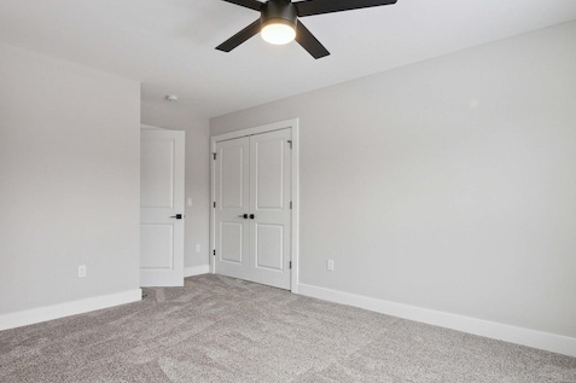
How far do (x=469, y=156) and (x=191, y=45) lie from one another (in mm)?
2590

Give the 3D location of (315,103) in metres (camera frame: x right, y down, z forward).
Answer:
(0.32, -1.03, 4.13)

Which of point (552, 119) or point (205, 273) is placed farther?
point (205, 273)

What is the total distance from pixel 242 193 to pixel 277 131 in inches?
41.3

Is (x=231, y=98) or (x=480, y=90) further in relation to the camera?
(x=231, y=98)

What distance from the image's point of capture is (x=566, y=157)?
8.69 feet

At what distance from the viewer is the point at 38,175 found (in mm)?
3070

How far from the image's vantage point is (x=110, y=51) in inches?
122

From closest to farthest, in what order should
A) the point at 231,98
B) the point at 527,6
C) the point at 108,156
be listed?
1. the point at 527,6
2. the point at 108,156
3. the point at 231,98

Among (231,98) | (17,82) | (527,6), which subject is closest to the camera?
(527,6)

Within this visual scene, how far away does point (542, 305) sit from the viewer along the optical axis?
266 cm

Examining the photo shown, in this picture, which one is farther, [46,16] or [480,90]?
[480,90]

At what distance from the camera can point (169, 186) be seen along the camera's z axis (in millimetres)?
4437

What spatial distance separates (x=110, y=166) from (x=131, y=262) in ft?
3.56

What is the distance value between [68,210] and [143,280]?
1438 millimetres

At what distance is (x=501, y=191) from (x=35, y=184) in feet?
13.4

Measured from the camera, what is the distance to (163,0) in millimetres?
2365

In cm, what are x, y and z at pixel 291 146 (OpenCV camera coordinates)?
(4, -54, 432)

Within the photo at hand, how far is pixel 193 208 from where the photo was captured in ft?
16.9

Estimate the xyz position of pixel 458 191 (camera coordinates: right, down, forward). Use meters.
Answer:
(1.52, 0.01, 3.11)

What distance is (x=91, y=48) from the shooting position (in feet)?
10.00

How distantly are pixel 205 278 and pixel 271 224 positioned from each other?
1310 millimetres

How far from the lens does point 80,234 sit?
333 centimetres
